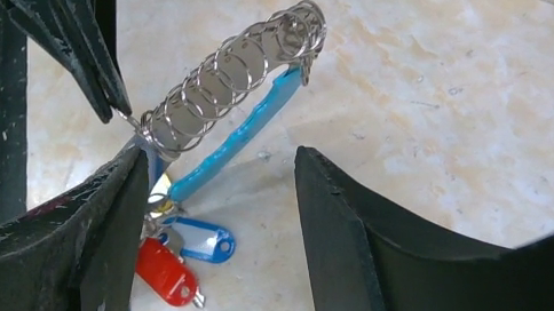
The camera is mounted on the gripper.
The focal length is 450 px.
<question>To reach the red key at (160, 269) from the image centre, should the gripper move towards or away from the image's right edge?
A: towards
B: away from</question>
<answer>B</answer>
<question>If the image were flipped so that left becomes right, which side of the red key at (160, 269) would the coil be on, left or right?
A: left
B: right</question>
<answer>A</answer>
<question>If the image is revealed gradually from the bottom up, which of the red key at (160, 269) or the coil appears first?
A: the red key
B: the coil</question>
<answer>A</answer>
